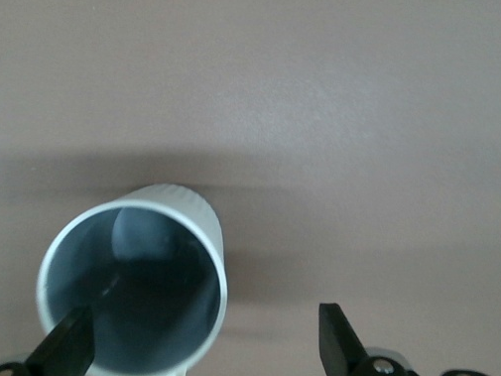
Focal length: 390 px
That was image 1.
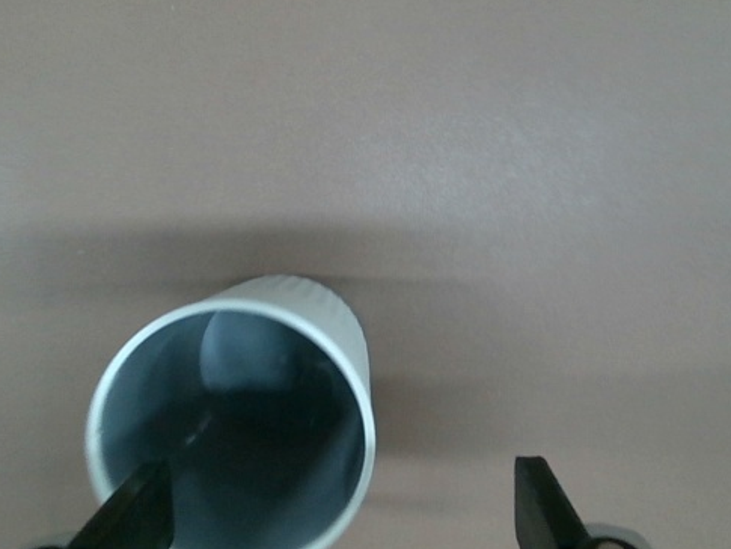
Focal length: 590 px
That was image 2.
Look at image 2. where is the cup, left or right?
Left
